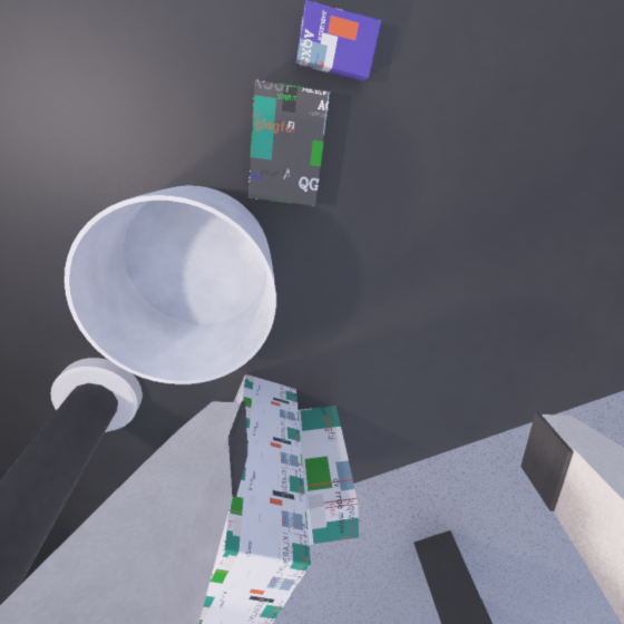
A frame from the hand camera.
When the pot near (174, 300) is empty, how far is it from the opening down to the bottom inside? 9.7 centimetres
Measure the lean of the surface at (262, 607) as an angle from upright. 90°
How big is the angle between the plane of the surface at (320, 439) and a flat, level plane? 90°
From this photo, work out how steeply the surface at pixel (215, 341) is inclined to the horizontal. 87°
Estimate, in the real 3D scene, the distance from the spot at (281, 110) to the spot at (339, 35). 7.0 centimetres
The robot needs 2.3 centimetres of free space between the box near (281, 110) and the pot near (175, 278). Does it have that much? no
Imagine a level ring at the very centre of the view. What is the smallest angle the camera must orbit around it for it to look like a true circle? 26°
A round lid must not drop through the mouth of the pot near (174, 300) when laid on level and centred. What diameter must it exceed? 14.9 centimetres
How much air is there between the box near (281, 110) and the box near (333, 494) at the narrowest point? 25.1 centimetres
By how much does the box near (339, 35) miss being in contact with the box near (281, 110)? 1.6 centimetres
